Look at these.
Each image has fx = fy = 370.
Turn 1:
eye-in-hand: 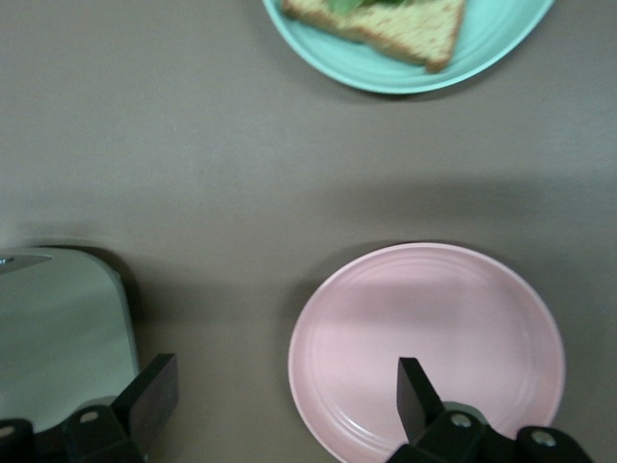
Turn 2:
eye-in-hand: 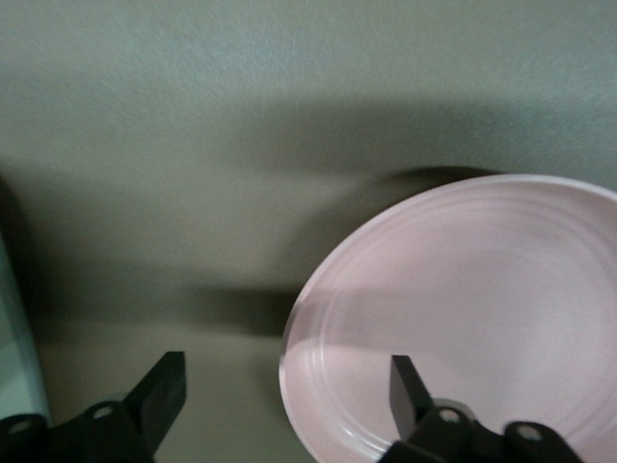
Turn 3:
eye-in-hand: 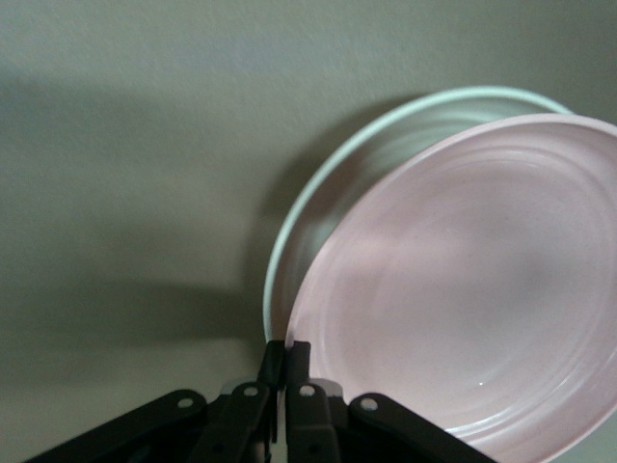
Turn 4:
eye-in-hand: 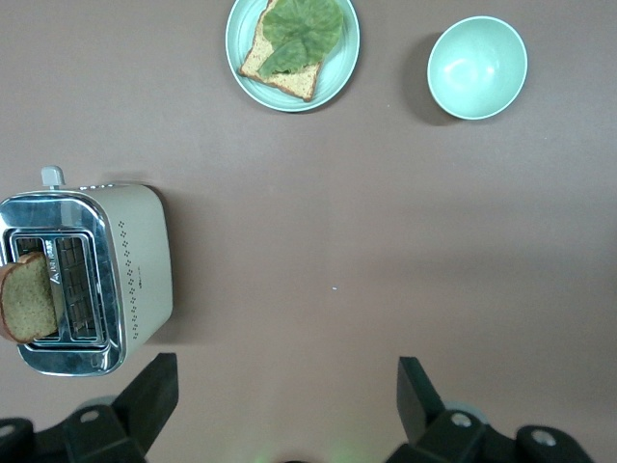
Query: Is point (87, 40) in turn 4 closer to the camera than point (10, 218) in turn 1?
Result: No.
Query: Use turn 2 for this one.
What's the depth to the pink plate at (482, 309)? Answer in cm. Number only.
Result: 19.3
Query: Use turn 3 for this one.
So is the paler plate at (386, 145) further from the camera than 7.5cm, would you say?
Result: Yes.
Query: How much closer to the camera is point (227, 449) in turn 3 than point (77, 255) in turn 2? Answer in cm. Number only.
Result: 10.5
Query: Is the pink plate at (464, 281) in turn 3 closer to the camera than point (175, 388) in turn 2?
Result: No.
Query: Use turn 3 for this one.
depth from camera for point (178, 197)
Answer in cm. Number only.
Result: 16.6
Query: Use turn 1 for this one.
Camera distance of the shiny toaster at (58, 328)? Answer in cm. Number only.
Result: 23.7
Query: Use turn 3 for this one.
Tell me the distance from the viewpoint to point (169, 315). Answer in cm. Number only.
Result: 18.3
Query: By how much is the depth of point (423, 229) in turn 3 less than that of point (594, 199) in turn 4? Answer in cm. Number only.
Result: 42.9
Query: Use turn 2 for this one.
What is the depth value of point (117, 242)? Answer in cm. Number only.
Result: 18.7
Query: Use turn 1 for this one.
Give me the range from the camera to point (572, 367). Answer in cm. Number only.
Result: 28.9
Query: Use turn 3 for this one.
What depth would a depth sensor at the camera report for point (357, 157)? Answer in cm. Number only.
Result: 16.9
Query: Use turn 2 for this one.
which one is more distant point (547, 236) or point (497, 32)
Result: point (547, 236)
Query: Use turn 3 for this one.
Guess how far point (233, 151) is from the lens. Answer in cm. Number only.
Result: 16.4
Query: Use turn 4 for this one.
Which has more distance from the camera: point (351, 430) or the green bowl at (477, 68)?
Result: point (351, 430)
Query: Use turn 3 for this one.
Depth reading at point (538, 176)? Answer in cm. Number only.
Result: 15.7
